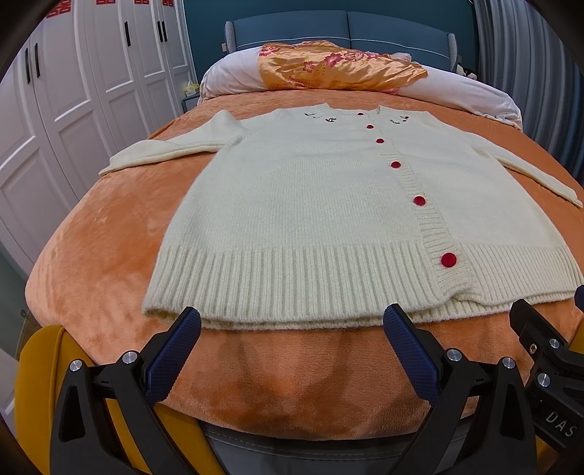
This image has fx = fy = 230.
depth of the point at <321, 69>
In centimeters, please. around 73.6 cm
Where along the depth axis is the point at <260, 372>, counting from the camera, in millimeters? around 116 mm
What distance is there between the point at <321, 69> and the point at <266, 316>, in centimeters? around 99.8 cm
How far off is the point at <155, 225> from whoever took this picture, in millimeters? around 219 mm
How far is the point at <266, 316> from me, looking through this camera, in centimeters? around 12.9 cm
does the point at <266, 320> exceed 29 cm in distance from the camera nope
